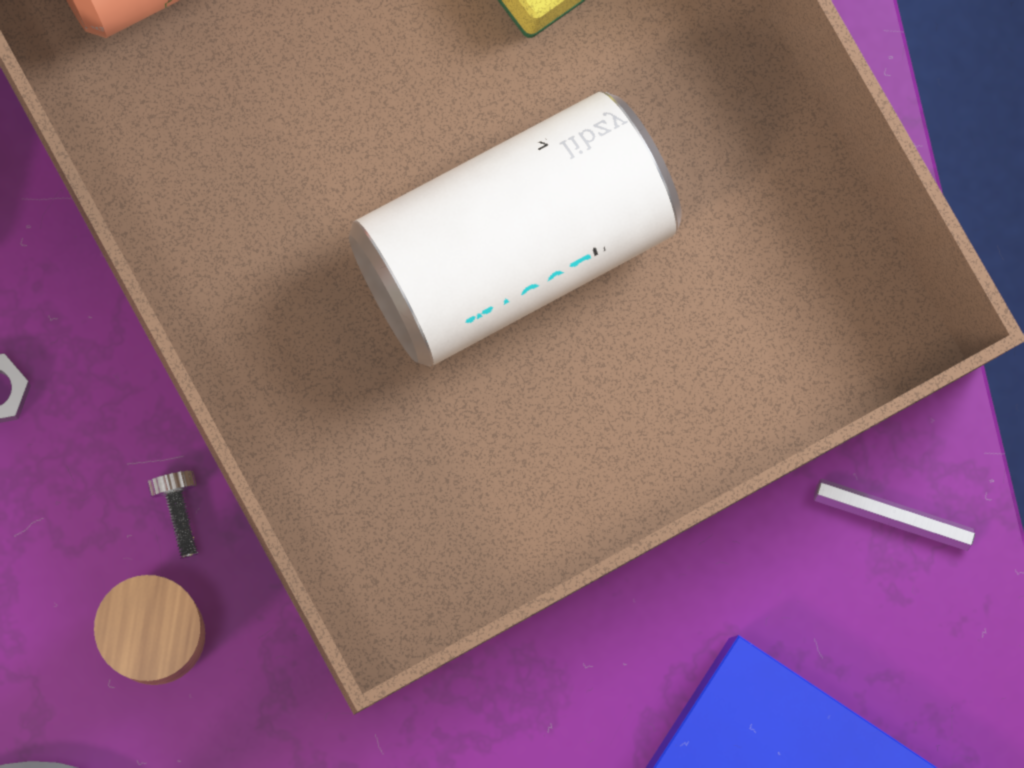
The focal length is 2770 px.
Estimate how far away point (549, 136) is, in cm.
110.5
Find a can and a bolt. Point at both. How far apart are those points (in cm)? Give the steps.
Can: at (516, 227), depth ~ 109.0 cm
Bolt: at (177, 506), depth ~ 112.2 cm
Offset in the image plane ~ 17.6 cm
Depth offset = 112.2 - 109.0 = 3.2 cm
Distance = sqrt(offset in the image plane**2 + depth offset**2) = sqrt(17.6**2 + 3.2**2) = 17.9 cm
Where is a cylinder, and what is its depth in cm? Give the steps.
Pixel: (149, 630)
Opposite edges: (100, 604), (200, 654)
Size in the image = sqrt((200 - 100)**2 + (654 - 604)**2) = 112 px
Real size ~ 4.3 cm
Distance = focal length * real size / size in the image = 2770 * 4.3 / 112 = 106.3 cm
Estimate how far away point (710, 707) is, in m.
1.111
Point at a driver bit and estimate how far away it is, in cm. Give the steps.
Pixel: (894, 514)
Opposite edges: (816, 489), (972, 540)
Size in the image = sqrt((972 - 816)**2 + (540 - 489)**2) = 164 px
Real size ~ 6.8 cm
Distance = focal length * real size / size in the image = 2770 * 6.8 / 164 = 114.9 cm
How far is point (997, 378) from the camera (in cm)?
182.5
